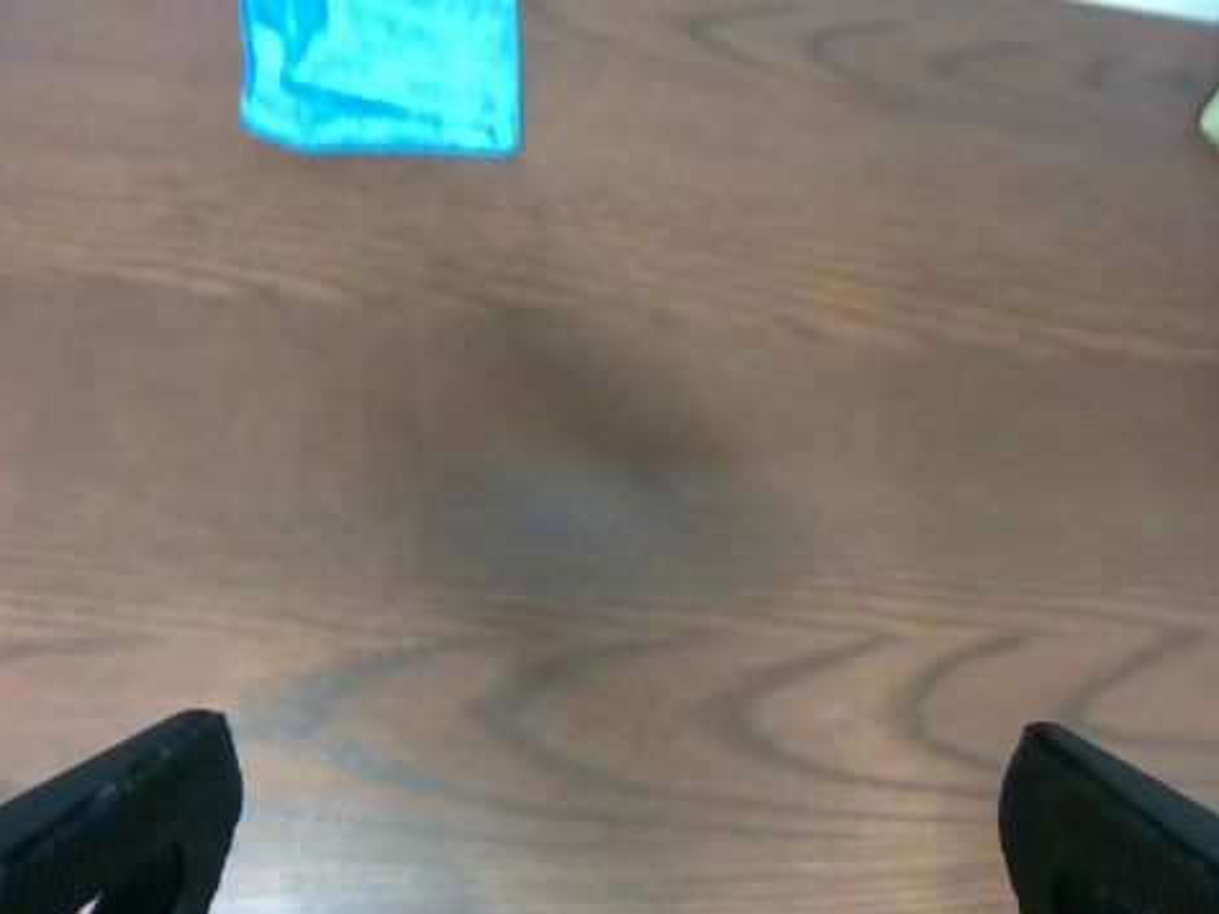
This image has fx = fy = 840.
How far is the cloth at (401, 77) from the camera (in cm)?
47.8
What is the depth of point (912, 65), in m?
0.613
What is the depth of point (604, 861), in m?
0.370
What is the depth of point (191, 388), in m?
0.415
